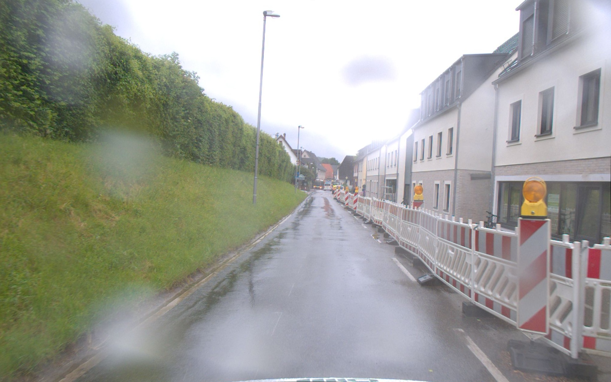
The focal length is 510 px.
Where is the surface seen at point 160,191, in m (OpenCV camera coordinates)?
(-3.31, 0.07, 11.36)

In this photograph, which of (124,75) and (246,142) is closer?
(124,75)

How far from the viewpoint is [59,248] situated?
6.17 meters

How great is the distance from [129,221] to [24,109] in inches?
155

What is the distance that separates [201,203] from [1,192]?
7.77 meters

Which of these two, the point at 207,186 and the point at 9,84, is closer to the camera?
the point at 9,84

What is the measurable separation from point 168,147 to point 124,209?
40.1 ft

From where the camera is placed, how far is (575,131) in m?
13.8

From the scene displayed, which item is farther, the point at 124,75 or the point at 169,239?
the point at 124,75

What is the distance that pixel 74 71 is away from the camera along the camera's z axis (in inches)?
469

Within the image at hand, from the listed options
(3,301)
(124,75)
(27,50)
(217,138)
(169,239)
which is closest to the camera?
(3,301)

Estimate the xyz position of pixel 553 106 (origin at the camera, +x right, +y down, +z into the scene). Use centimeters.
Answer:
(731, -234, 1544)

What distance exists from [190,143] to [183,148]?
32.8 inches

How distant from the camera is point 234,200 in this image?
60.4 feet

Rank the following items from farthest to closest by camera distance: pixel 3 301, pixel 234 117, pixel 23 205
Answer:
pixel 234 117, pixel 23 205, pixel 3 301

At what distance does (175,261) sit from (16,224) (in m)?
2.71

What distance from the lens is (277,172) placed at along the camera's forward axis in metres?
65.5

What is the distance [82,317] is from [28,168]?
3367 millimetres

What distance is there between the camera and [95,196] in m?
8.03

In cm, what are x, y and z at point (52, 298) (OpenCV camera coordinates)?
(-251, 102, 499)

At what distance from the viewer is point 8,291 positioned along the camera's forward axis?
187 inches

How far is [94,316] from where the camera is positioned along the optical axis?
5038mm

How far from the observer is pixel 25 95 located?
10.2m
